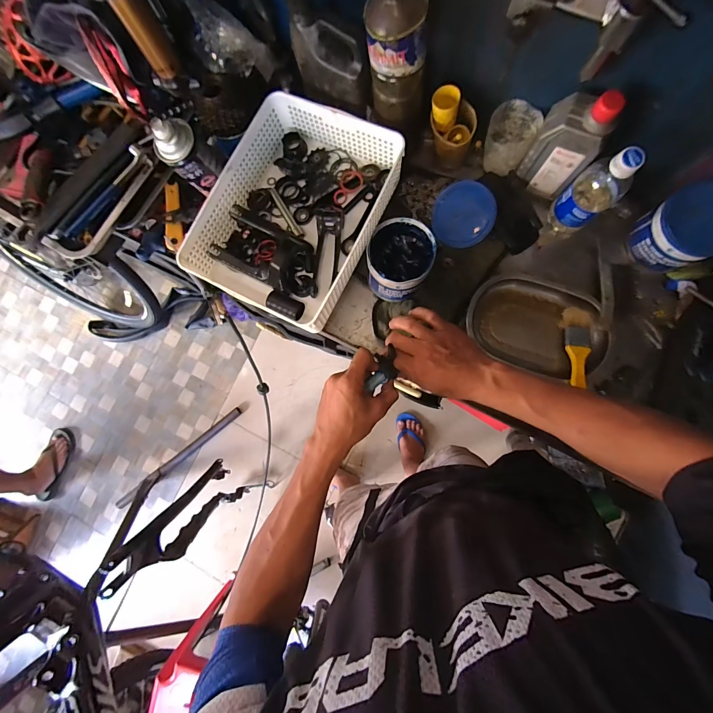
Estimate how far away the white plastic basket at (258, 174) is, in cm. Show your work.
Opposite edges: (342, 111), (244, 304)
True size ≈ 35.3 cm
Size in the image = √((342 - 244)² + (304 - 111)²) = 216 px
Focal length ≈ 340 px
Distance = focal length × true size / size in the image = 340 × 35.3 / 216 = 55.6 cm
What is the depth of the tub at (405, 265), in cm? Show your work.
Opposite edges: (400, 217), (400, 301)
True size ≈ 13.3 cm
Size in the image = 301 - 217 = 84 px
Distance = focal length × true size / size in the image = 340 × 13.3 / 84 = 53.8 cm
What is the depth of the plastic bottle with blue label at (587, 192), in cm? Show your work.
Opposite edges: (546, 238), (641, 148)
True size ≈ 18.9 cm
Size in the image = √((641 - 546)² + (238 - 148)²) = 131 px
Distance = focal length × true size / size in the image = 340 × 18.9 / 131 = 49.1 cm
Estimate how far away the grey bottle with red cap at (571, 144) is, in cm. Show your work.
Opposite edges: (610, 89), (547, 198)
True size ≈ 17.9 cm
Size in the image = √((610 - 547)² + (198 - 89)²) = 126 px
Distance = focal length × true size / size in the image = 340 × 17.9 / 126 = 48.3 cm
